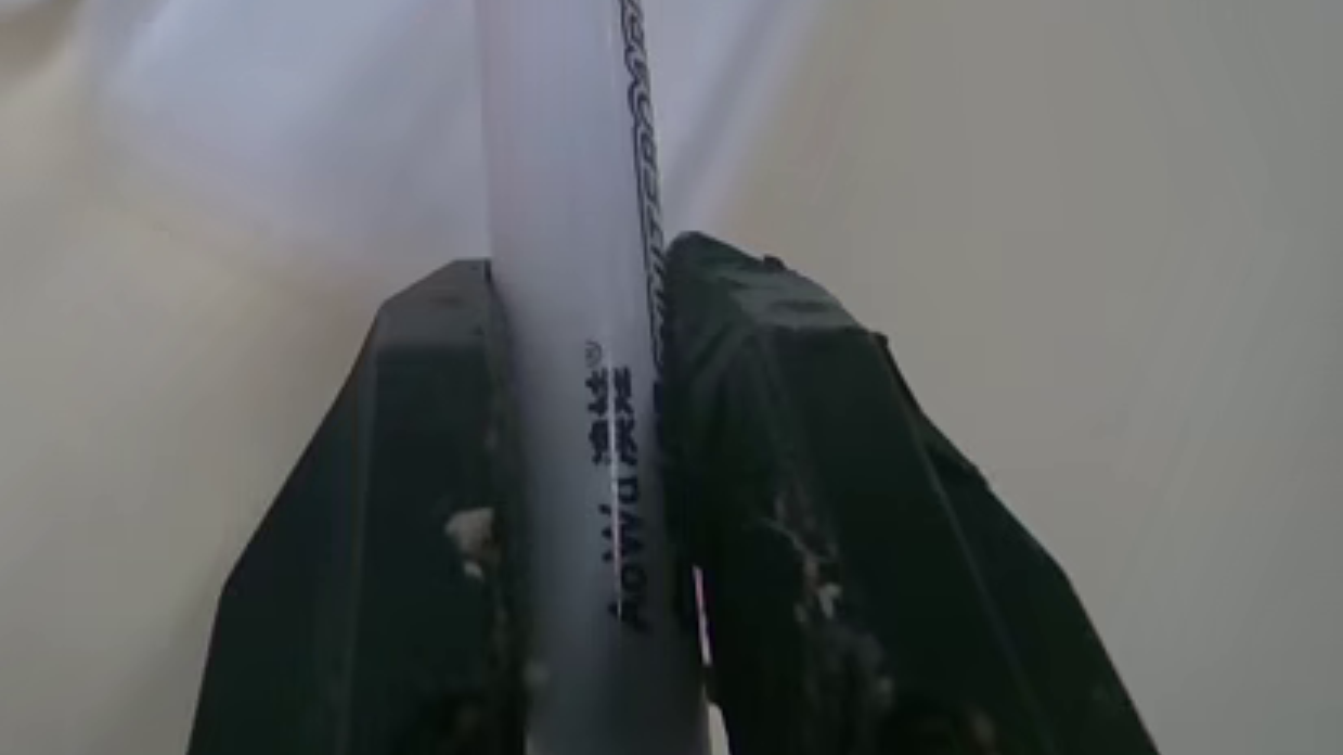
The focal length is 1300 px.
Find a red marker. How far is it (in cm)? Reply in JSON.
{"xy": [564, 151], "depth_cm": 9.6}
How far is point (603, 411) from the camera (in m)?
0.09
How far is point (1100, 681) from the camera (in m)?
0.06
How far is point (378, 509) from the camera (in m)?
0.07
